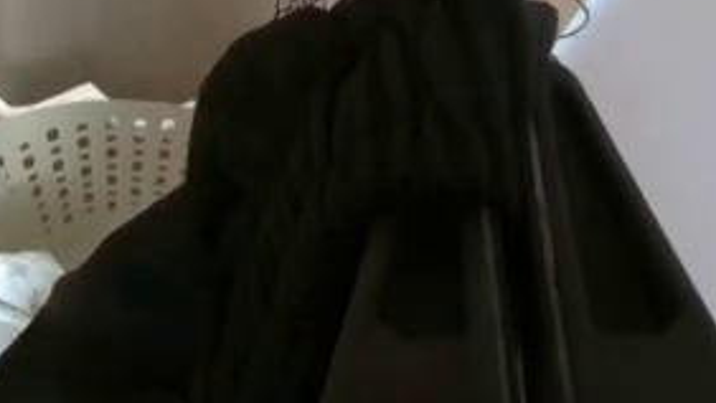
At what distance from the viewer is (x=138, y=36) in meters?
1.206

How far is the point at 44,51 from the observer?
1.215 m

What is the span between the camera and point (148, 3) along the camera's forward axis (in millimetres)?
1140

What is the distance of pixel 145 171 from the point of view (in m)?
1.155

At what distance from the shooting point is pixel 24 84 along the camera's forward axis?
4.151 feet

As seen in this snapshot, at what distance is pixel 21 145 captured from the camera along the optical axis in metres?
1.020

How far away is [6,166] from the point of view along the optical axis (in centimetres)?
102.3

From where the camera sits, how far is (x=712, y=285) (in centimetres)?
89.8
